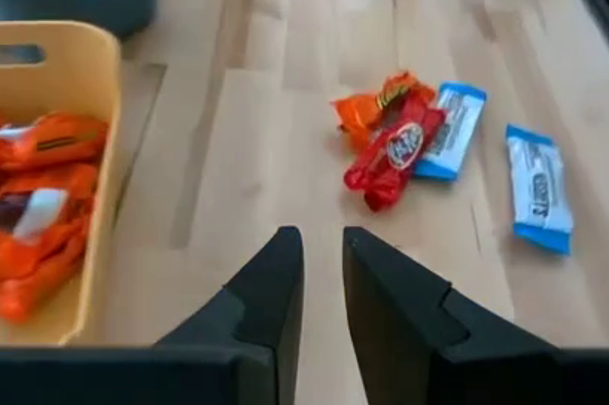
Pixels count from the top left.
the single bar located at (541, 188) offset from fingertips along pointing direction: 164 millimetres.
the yellow bin located at (23, 39) offset from fingertips along pointing direction: 176 millimetres.
sideways alignment to the single bar located at (541, 188): 143 millimetres to the right.
claw alignment to the yellow bin located at (23, 39): 153 millimetres to the left / 29 millimetres up.
